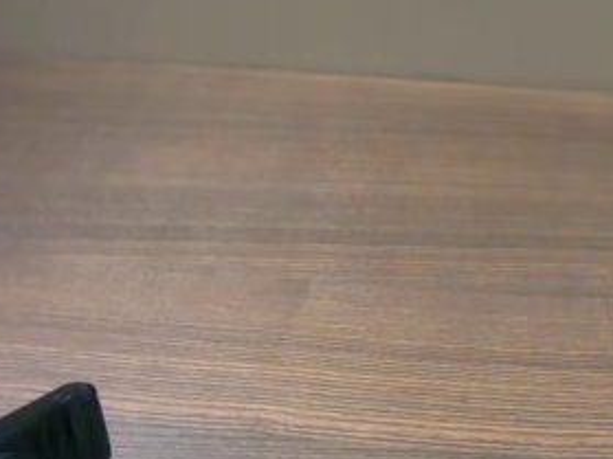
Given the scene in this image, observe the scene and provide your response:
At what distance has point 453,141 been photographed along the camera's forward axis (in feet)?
1.72

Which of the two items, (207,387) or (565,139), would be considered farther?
(565,139)

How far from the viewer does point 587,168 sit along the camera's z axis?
0.48m

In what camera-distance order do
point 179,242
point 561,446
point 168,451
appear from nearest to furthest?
point 561,446 < point 168,451 < point 179,242

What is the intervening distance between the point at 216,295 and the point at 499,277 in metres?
0.15

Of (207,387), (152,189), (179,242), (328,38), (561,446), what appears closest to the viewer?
(561,446)

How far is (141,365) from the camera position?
0.36m

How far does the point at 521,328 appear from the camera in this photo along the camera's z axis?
0.35m

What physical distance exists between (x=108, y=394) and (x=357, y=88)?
0.35 metres

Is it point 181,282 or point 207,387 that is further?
point 181,282

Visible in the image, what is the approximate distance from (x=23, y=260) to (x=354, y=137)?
231 millimetres

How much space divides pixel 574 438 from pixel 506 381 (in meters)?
0.04

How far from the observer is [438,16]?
0.59 meters

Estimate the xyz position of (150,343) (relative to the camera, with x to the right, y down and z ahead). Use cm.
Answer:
(-7.2, 5.4, 37.0)

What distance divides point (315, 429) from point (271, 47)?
41.0 centimetres

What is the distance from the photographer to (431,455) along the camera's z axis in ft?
0.98

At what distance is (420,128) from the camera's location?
54.3 centimetres

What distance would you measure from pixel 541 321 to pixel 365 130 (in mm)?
236

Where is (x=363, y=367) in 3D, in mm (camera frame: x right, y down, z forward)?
(28, 65, 343)

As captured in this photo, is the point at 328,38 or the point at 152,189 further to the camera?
the point at 328,38

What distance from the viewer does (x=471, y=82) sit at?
2.005 ft

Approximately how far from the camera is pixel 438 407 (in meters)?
0.32

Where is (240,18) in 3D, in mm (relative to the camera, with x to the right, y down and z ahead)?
(-55, -184, 633)
